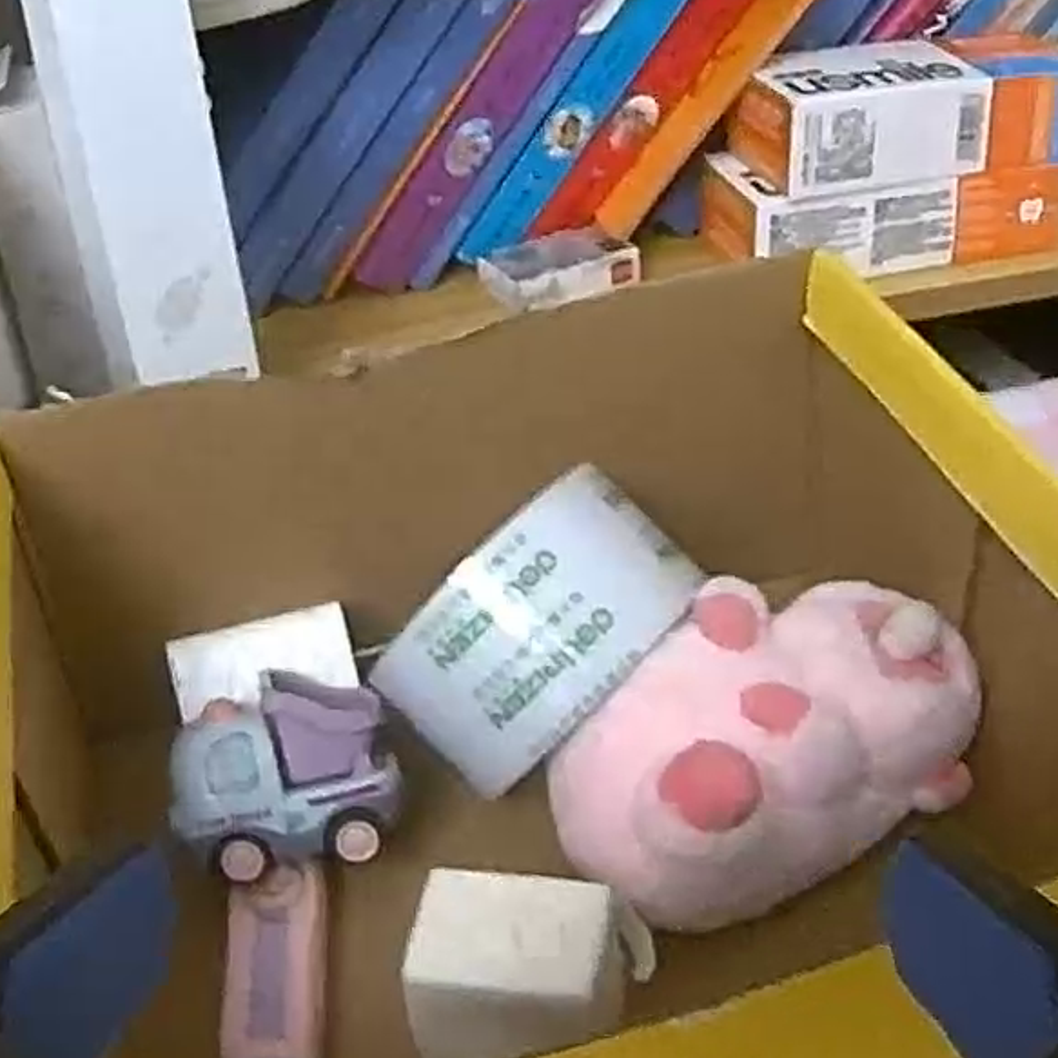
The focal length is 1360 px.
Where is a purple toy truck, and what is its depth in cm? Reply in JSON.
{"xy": [289, 768], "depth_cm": 32.8}
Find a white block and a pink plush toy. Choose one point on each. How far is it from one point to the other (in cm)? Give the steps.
White block: at (262, 663), depth ≈ 36.2 cm
Pink plush toy: at (768, 754), depth ≈ 29.4 cm
Gap across the image ≈ 12.7 cm
Depth gap = 36.2 − 29.4 = 6.8 cm
Distance = √(gap across the image² + depth gap²) = √(12.7² + 6.8²) = 14.4 cm
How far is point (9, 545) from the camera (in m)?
0.318
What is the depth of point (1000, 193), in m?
0.509
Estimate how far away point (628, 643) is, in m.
0.315
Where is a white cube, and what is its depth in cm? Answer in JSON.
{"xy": [505, 953], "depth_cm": 27.0}
